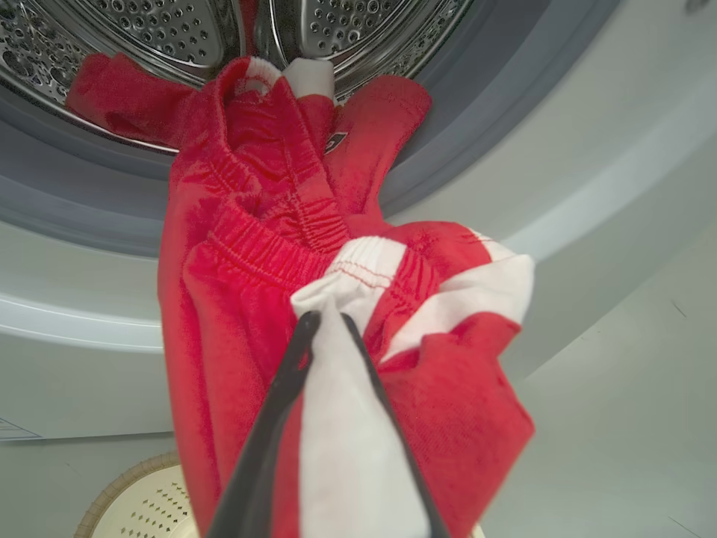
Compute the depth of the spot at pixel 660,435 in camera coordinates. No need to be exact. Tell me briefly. 51 cm, roughly.
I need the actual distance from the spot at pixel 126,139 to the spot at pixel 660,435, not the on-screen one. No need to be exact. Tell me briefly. roughly 69 cm
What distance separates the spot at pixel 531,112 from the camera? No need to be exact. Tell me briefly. Somewhere near 16 cm.
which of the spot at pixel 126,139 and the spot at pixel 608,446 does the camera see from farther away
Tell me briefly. That's the spot at pixel 608,446.
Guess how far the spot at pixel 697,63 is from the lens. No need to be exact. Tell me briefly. 14 cm from the camera.
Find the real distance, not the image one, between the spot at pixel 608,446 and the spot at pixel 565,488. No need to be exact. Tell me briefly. roughly 9 cm
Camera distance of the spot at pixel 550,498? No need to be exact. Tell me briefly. Roughly 43 cm.
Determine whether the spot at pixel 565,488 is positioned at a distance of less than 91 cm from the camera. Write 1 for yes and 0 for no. 1
